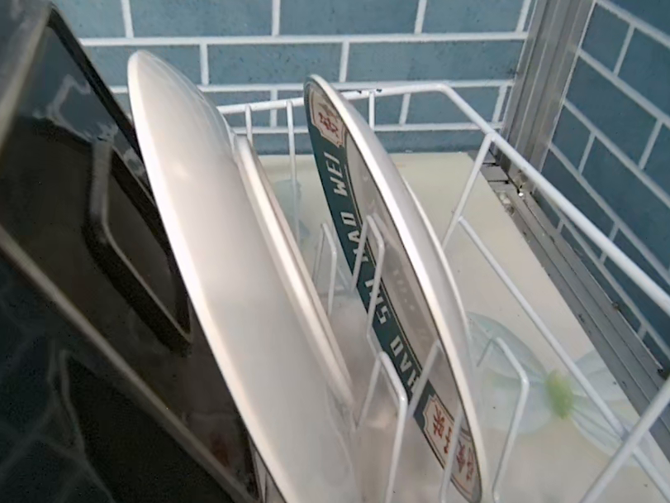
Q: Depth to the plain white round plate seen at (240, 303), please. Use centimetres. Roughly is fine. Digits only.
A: 15
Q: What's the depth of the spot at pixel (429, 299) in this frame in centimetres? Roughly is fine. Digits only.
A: 17
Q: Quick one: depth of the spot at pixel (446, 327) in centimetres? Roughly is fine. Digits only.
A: 17
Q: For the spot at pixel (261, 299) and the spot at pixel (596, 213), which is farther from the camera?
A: spot at pixel (596, 213)
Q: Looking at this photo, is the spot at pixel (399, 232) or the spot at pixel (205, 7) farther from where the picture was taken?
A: spot at pixel (205, 7)
